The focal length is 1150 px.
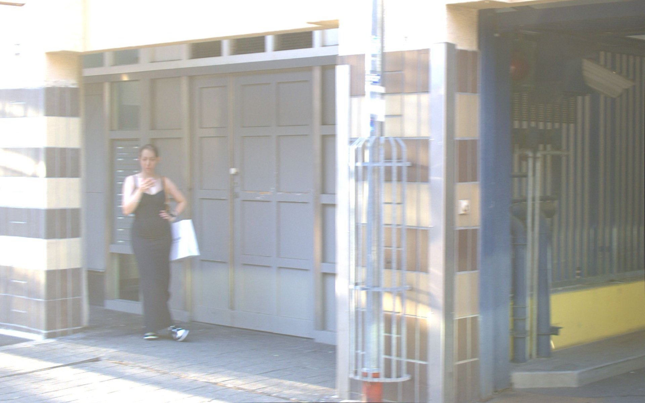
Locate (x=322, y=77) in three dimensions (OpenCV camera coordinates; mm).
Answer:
(17, -934, 9032)

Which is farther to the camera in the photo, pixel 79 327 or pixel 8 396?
pixel 79 327

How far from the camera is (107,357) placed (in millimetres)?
8533

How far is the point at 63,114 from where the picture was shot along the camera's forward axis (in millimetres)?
9265

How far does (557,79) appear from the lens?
7608mm

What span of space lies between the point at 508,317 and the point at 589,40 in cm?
188

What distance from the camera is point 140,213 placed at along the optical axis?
29.9 ft

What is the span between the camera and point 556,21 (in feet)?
24.9

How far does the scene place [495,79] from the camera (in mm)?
6584

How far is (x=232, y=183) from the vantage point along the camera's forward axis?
987cm

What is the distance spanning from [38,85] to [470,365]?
441 centimetres

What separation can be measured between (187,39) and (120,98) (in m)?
2.85

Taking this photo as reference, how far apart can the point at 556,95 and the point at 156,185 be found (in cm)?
323

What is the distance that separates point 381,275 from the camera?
6493 millimetres

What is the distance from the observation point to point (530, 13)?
637cm

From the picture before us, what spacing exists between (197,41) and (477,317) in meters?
2.96

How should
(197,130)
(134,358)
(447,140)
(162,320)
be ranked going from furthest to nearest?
1. (197,130)
2. (162,320)
3. (134,358)
4. (447,140)

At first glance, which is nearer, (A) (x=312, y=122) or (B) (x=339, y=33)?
(B) (x=339, y=33)

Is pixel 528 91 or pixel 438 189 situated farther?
pixel 528 91

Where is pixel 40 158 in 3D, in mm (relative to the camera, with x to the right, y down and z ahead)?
(-2243, -314, 9209)

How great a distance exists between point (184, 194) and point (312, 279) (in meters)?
1.26

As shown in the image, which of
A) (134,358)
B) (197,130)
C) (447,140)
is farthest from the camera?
(197,130)

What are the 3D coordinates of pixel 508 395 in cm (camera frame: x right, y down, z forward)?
(113, 117, 689)
